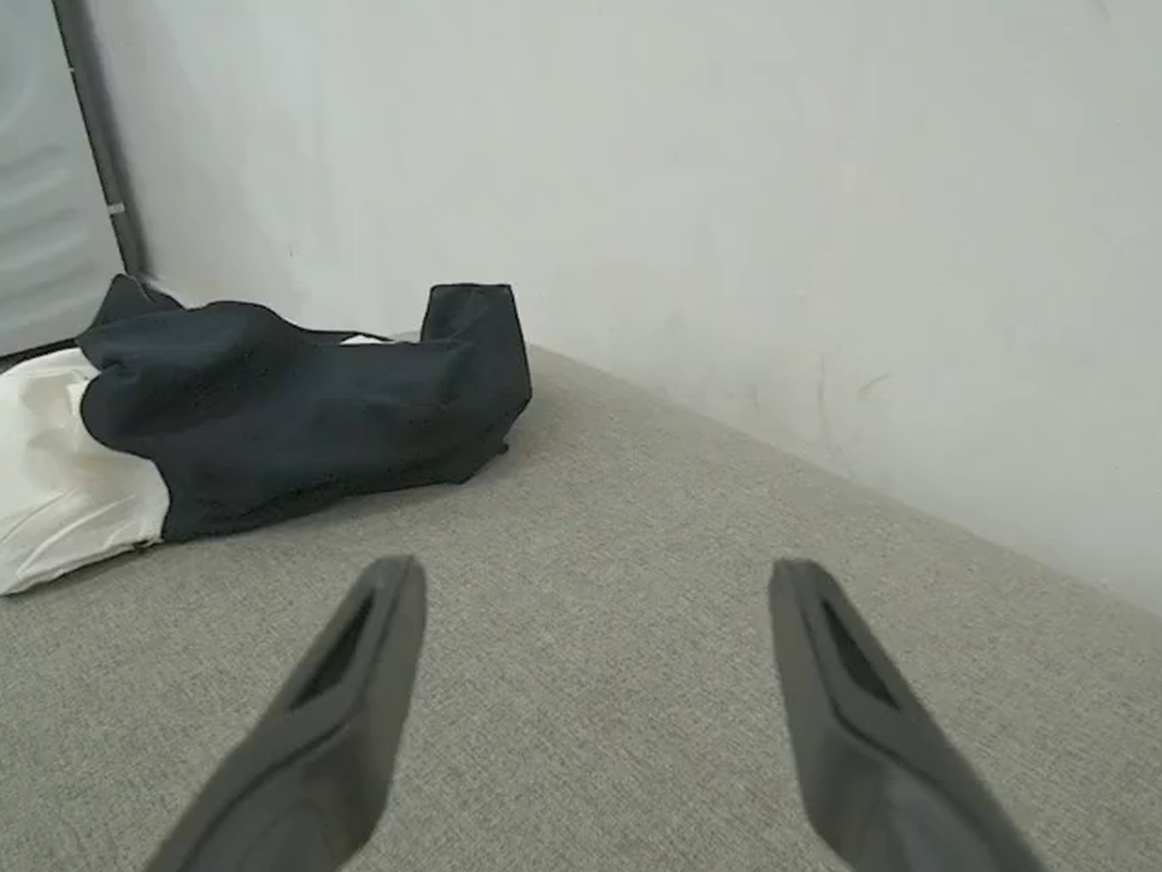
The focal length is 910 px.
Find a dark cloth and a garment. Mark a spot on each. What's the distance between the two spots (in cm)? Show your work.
Dark cloth: at (283, 419), depth ≈ 40.6 cm
Garment: at (55, 505), depth ≈ 37.9 cm
Difference in the image plane ≈ 9.5 cm
Depth difference = 40.6 - 37.9 = 2.7 cm
Straight-line distance = √(difference in the image plane² + depth difference²) = √(9.5² + 2.7²) = 9.9 cm
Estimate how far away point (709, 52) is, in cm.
58.2
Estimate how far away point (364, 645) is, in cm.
9.3
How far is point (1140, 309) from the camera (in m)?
0.444
